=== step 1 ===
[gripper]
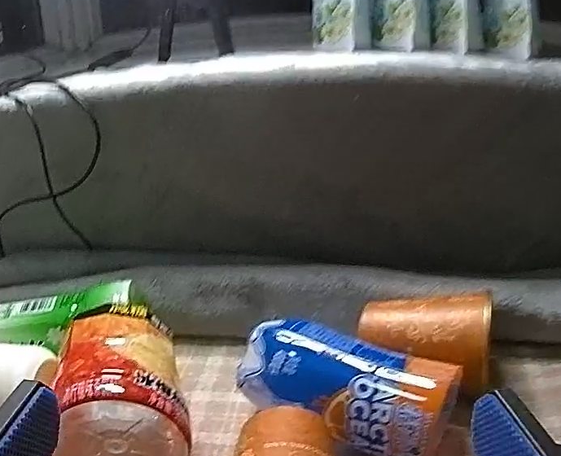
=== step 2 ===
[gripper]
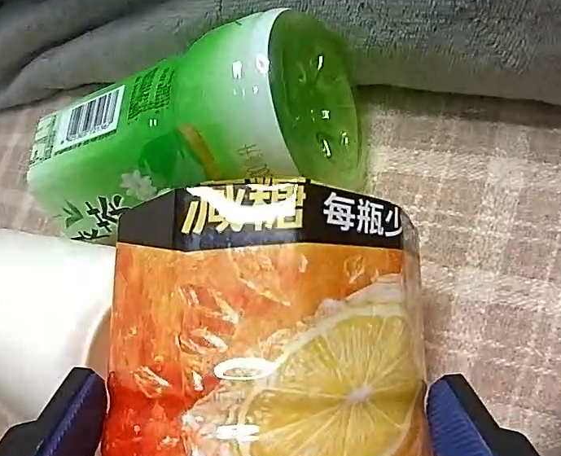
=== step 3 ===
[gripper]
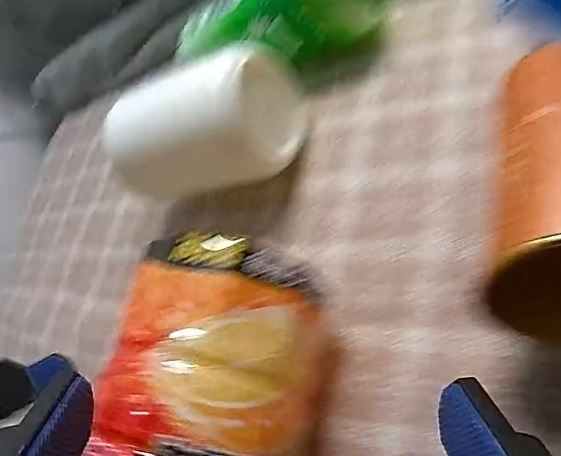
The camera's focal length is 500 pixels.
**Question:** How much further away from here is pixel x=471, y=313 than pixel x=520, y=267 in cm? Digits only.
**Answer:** 2.4

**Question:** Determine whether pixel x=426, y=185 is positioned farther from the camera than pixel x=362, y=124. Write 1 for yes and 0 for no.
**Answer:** 0

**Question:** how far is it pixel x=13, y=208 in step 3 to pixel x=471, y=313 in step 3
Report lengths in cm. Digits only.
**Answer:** 53.9

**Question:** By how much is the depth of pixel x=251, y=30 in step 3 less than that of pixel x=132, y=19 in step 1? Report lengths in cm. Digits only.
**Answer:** 82.5

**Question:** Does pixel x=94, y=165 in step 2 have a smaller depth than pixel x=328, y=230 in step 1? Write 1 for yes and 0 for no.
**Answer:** 1

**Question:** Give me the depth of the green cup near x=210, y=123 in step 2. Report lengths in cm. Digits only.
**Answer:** 12.5

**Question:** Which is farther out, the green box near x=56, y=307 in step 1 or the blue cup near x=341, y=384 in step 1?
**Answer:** green box

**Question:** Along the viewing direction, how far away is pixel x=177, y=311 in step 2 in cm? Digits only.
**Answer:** 9.3

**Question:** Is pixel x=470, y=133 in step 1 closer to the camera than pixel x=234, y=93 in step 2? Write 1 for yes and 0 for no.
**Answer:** 0

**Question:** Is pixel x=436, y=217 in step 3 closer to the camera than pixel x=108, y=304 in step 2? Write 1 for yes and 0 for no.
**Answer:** 0

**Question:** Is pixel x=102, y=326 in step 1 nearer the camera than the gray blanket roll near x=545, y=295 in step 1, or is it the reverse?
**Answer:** pixel x=102, y=326 in step 1

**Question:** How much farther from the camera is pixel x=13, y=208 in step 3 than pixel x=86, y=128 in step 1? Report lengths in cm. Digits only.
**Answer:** 16.7

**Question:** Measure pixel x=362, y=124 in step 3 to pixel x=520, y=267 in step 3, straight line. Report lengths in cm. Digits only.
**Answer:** 12.6

